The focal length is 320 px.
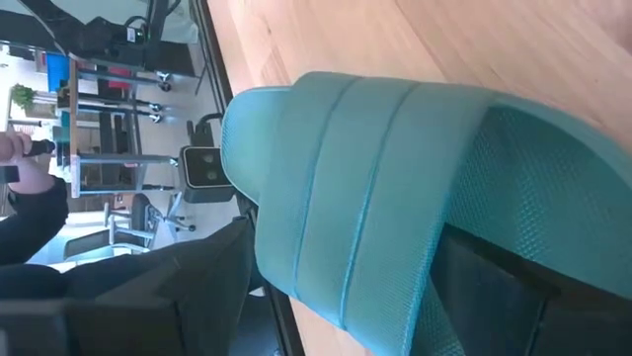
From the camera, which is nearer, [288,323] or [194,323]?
[194,323]

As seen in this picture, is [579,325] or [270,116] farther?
[270,116]

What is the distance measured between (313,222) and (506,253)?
63 mm

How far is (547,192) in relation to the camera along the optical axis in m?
0.10

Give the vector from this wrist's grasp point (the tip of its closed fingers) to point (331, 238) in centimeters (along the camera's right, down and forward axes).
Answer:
(-0.5, 0.4, 0.4)

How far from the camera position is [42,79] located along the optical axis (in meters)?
3.25

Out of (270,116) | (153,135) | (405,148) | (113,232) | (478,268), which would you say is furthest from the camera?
(153,135)

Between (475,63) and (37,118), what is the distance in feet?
12.95

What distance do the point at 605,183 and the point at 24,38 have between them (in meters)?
3.15

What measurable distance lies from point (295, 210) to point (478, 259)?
2.64 inches

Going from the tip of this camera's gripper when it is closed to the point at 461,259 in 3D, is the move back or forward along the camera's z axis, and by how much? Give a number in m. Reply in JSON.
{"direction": "back", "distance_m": 0.027}

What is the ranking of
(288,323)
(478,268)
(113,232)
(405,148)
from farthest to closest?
(113,232) → (288,323) → (405,148) → (478,268)

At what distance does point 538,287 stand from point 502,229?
0.06 metres

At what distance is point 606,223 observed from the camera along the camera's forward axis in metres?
0.09

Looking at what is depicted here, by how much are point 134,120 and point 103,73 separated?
1.789ft

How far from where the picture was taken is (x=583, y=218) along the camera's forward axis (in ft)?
0.32

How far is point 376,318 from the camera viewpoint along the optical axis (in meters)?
0.10

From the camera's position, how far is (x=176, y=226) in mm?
3185

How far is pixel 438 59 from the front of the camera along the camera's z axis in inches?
5.78

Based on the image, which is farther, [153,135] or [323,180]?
[153,135]

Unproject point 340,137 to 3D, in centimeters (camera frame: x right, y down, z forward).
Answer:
(0.9, -1.3, 11.1)

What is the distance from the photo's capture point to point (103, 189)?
3208 mm

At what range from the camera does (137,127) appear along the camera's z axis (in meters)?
3.57

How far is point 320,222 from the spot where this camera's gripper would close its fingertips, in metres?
0.01

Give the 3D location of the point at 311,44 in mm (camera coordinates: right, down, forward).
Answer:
(-2, -92, 225)

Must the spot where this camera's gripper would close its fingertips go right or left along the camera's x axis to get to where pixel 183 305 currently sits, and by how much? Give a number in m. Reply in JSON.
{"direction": "left", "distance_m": 0.033}

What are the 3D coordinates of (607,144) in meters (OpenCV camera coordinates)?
(0.086, -0.009, 0.093)
